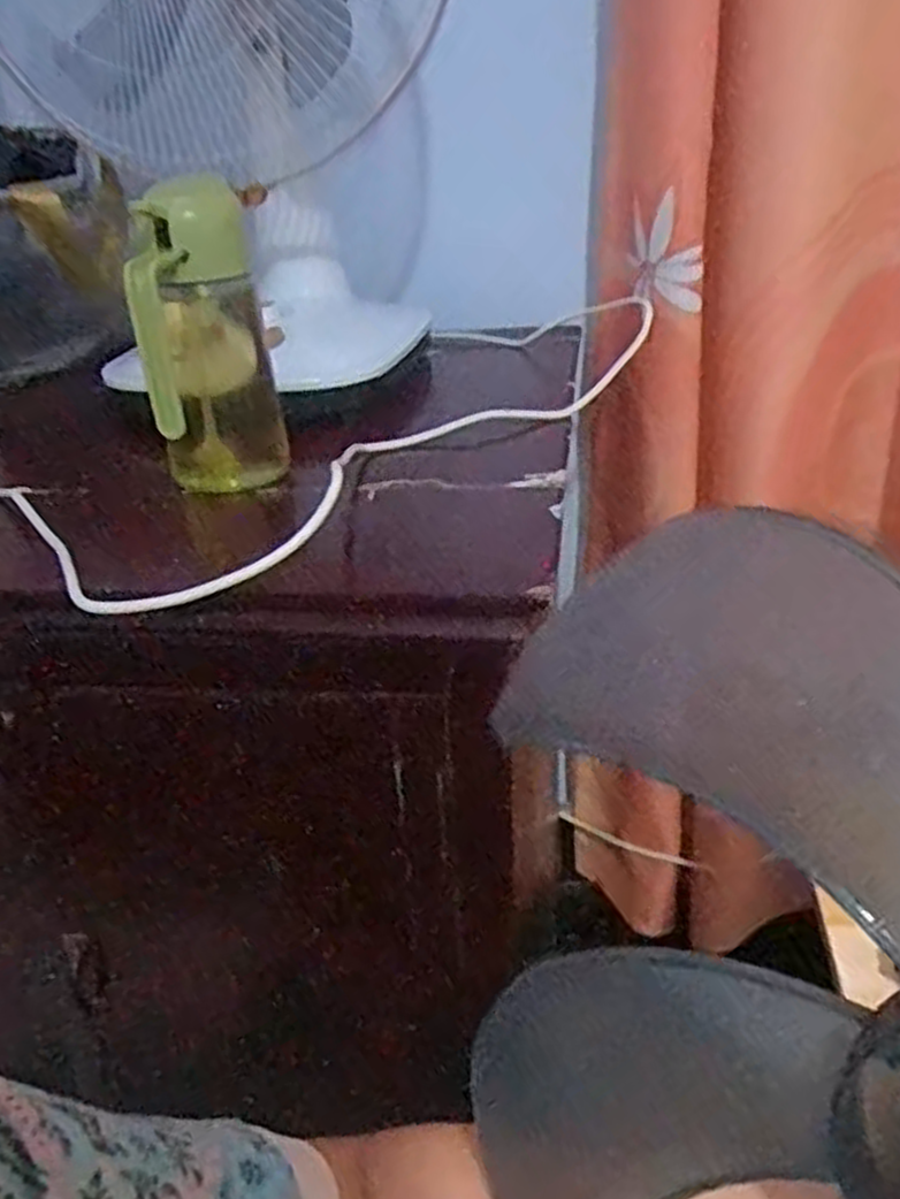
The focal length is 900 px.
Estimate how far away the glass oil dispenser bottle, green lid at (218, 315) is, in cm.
56.2
